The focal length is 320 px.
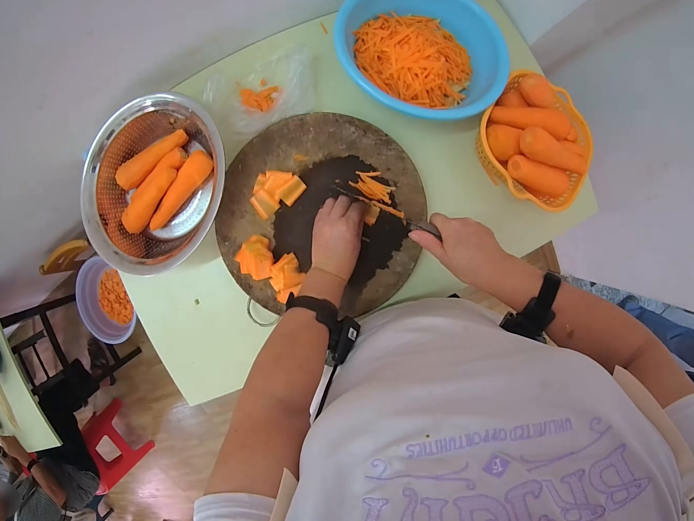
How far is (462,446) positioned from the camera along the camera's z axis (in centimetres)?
16.5

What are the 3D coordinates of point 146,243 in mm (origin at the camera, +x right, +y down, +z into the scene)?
(-368, -32, 504)

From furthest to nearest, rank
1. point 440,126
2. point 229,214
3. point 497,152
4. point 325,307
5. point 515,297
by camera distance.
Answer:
point 440,126, point 229,214, point 497,152, point 325,307, point 515,297

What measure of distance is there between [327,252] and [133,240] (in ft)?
1.206

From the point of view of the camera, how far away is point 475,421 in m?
0.170

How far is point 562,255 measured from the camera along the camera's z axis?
1.134 meters

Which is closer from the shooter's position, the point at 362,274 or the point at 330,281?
the point at 330,281

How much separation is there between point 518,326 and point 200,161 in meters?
0.534

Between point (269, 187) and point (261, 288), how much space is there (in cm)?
16.3

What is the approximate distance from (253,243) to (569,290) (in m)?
0.433

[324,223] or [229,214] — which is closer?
[324,223]

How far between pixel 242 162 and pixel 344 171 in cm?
16.8

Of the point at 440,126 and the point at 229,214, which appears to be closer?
the point at 229,214

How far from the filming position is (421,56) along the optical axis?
1.343 ft

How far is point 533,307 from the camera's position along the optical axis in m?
0.316

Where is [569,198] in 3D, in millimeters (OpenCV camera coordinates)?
(395, -111, 461)

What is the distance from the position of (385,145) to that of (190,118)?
325 mm

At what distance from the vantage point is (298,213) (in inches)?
19.58

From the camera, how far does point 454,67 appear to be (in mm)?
460

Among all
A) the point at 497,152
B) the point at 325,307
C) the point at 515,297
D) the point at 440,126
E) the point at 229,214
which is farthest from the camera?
the point at 440,126

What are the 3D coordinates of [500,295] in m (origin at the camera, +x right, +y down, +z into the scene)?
(0.181, 0.041, 0.345)

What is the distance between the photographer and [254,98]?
0.493m

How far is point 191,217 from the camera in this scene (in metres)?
0.526
